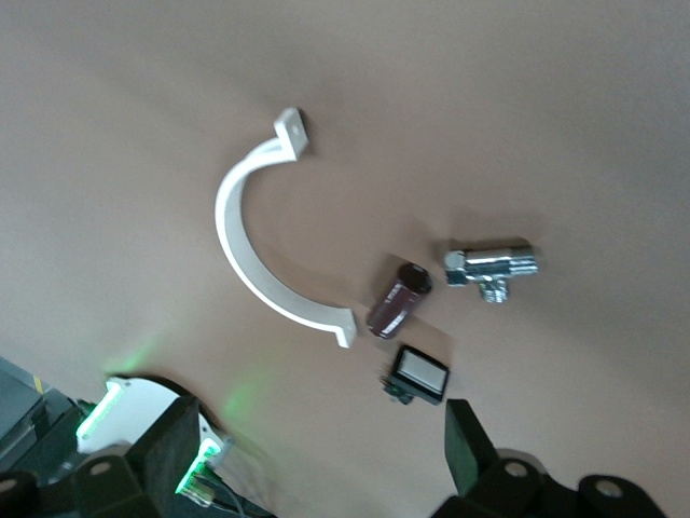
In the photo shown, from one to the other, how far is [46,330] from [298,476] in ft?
1.36

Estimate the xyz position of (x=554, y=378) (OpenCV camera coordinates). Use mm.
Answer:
(169, 94, 339)

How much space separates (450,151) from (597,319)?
0.16 metres

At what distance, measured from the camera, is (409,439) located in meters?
0.46

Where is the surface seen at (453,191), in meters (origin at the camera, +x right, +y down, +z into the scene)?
(0.069, -0.047, 0.274)

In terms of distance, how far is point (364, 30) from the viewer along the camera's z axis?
234 millimetres

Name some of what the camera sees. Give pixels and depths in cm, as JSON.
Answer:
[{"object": "black switch", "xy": [417, 377], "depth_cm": 35.8}, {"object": "bracket", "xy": [249, 254], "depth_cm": 36.0}, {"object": "metal fitting", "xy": [490, 266], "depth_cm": 27.9}]

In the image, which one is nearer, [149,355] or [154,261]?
[154,261]

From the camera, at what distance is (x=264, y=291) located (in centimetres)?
36.4

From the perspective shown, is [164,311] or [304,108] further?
[164,311]

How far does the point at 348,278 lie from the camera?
0.35m

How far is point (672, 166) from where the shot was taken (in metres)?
0.23

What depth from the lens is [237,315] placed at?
42.6 centimetres

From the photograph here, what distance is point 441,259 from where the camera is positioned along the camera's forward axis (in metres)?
0.31

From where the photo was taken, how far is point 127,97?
0.31 meters

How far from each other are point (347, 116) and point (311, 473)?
503 millimetres

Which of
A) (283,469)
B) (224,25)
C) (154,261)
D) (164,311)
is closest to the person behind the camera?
(224,25)

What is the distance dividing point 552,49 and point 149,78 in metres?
0.26
